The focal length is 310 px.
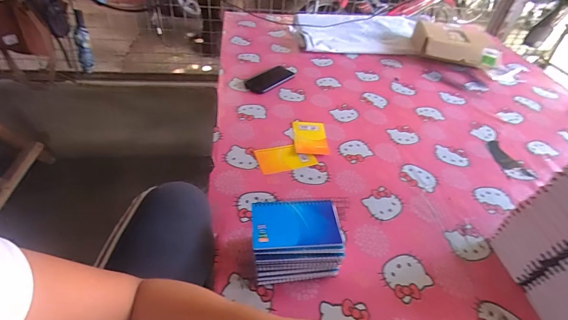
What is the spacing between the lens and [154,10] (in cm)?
136.9

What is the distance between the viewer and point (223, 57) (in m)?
1.075

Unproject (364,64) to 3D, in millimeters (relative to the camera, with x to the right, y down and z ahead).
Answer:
(285, -337, 1106)

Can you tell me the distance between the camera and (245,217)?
59.3cm

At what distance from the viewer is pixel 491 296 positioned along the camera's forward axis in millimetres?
522

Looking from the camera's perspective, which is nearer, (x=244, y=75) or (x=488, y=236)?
(x=488, y=236)

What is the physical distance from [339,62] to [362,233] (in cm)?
70.9

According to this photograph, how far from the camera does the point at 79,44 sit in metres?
1.428

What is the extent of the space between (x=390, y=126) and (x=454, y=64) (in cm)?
48.6

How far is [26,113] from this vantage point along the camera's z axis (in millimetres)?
1532

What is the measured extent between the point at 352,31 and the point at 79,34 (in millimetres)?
1201

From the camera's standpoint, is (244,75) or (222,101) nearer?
(222,101)

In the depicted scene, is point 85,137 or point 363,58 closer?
point 363,58

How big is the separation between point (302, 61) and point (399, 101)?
355 mm

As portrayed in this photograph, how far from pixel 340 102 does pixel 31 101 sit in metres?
1.507

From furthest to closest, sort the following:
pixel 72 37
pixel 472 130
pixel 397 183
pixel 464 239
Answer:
pixel 72 37 → pixel 472 130 → pixel 397 183 → pixel 464 239

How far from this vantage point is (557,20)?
1647 mm

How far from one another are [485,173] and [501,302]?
0.328 metres

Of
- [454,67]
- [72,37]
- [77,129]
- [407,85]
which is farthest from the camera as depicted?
[77,129]

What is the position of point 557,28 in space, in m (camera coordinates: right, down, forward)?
(1.455, -0.701, 1.667)

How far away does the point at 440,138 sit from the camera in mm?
827

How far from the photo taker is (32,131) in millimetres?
1620

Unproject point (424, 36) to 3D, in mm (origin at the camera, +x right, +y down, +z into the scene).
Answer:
(508, -446, 1131)
